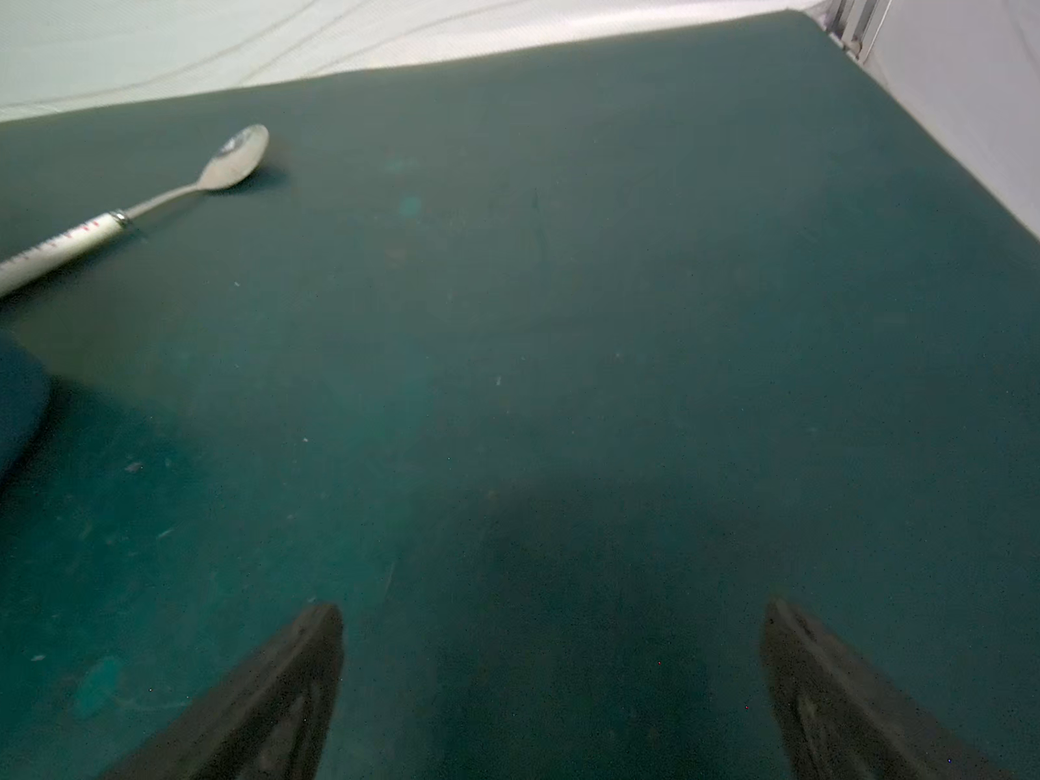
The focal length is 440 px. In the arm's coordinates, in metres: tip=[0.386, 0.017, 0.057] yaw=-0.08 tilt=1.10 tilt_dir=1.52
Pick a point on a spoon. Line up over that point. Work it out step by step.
Spoon: at (238, 158)
Going straight down, the gripper lands at: (549, 660)
Error right in the image ≈ -0.193 m
Error up in the image ≈ 0.252 m
Image right, in the arm's axes = (cos(yaw), sin(yaw)) = (cos(-0.08), sin(-0.08)) = (0.997, -0.080)
Image up, in the arm's axes = (-sin(yaw), cos(yaw)) = (0.080, 0.997)
Move = error right · image right + error up · image up = -0.193 · (0.997, -0.080) + 0.252 · (0.080, 0.997) = (-0.172, 0.267) m
New position = tip + move = (0.386, 0.017) + (-0.172, 0.267) = (0.214, 0.284) m
Distance to move = √((-0.172)² + 0.267²) = 0.318 m
Lined up before the move (within 0.02 m)? 0.318 ≥ 0.02, so no
